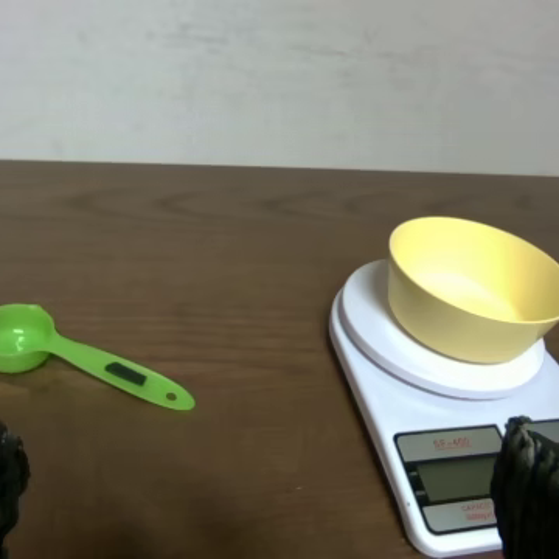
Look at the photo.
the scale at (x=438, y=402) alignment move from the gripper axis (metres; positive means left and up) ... (-0.105, -0.127)
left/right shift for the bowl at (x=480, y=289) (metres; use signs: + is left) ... -0.159
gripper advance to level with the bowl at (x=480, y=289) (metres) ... 0.259
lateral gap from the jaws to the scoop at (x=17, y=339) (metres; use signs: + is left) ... +0.158
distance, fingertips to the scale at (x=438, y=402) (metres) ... 0.235
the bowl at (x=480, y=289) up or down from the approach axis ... down
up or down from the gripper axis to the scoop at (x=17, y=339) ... down
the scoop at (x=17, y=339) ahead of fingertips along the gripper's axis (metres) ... 0.200
